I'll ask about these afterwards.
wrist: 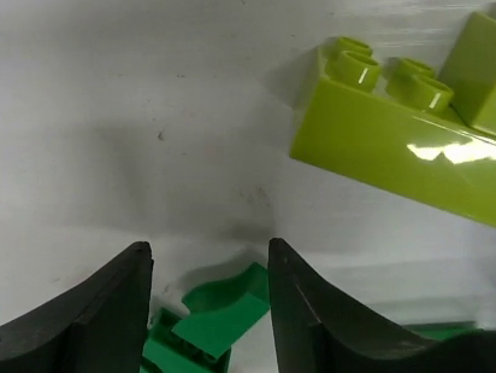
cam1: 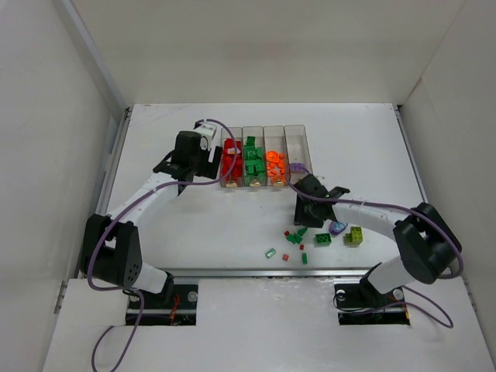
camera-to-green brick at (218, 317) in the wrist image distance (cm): 15.2
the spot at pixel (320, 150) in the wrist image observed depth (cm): 10.3
